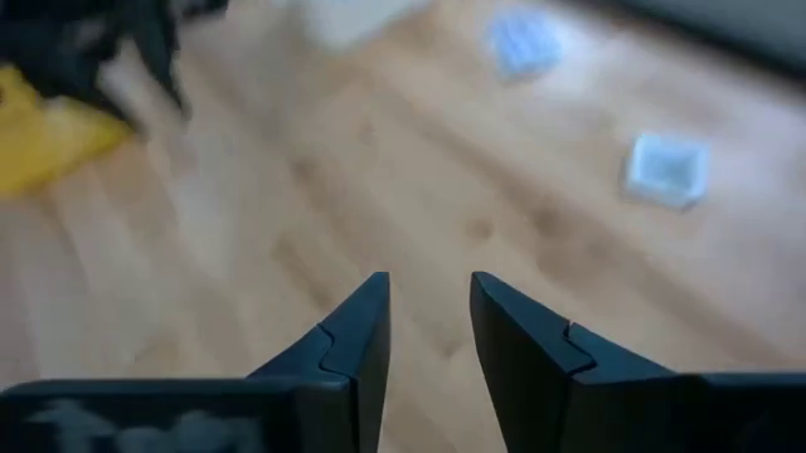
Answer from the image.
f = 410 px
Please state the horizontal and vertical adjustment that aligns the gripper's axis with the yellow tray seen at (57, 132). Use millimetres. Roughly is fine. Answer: left 325 mm / up 4 mm
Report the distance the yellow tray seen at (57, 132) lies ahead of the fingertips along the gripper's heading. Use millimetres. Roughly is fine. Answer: about 280 mm
